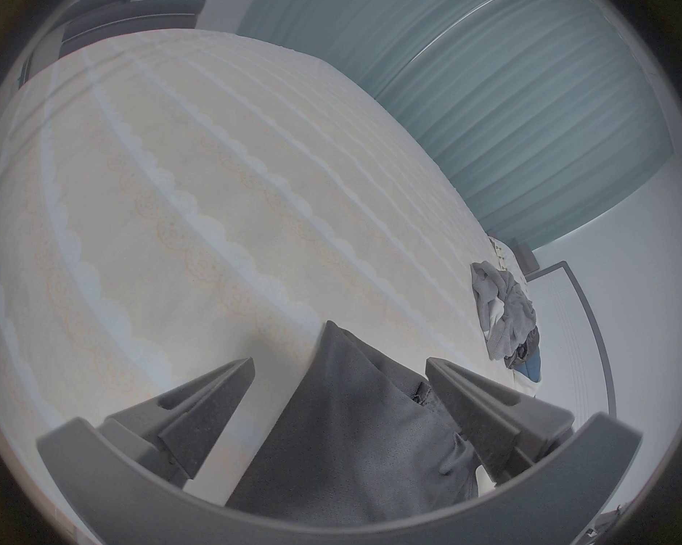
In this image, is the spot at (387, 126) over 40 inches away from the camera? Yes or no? No
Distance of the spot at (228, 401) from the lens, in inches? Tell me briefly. The spot at (228, 401) is at a depth of 2.5 inches.
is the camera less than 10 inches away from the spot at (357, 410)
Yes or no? Yes
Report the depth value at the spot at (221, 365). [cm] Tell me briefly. The spot at (221, 365) has a depth from the camera of 8.3 centimetres.
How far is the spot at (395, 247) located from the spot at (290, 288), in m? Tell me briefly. The 3D distance between the spot at (395, 247) and the spot at (290, 288) comes to 0.150 metres.
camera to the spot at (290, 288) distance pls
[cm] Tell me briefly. From where the picture was taken, the spot at (290, 288) is about 12.6 centimetres away.
